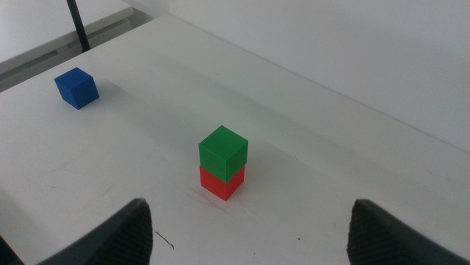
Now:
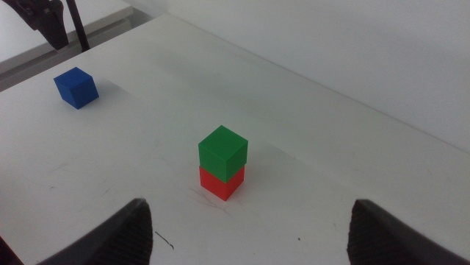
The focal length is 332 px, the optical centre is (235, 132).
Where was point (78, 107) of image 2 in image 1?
[78, 108]
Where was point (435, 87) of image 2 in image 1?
[435, 87]
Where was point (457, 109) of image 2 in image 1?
[457, 109]
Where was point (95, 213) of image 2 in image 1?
[96, 213]
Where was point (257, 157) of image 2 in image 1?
[257, 157]
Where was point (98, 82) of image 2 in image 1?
[98, 83]
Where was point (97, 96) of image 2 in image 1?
[97, 97]
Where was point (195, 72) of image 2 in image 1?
[195, 72]
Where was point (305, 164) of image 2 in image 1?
[305, 164]
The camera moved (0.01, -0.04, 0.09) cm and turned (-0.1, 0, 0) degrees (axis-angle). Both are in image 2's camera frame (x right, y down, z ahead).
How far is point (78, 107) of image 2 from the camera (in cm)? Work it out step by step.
Same point in image 1: (78, 108)
Lens distortion: small
Corrected for the turn = (78, 108) rotated by (0.1, 0, 0) degrees = (78, 107)
Shift in x = 78 - 78 = 0 px, too small to triangulate
Depth ≈ 63.3 cm
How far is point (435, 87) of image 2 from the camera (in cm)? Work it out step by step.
Same point in image 1: (435, 87)
Lens distortion: small
Corrected for the turn = (435, 87) rotated by (0.1, 0, 0) degrees = (435, 86)
Shift in y = 86 - 87 = -1 px, too small to triangulate
Depth ≈ 57.7 cm
